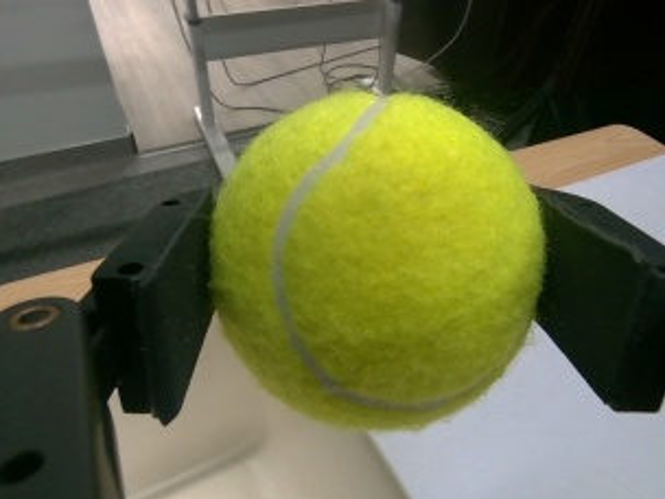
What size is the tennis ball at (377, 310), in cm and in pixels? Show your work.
True size ≈ 6.6 cm
Edge pixels: (377, 97), (377, 427)
Apparent size = 427 − 97 = 330 px
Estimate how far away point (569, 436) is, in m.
0.31
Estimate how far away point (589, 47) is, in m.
1.42
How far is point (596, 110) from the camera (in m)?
1.48
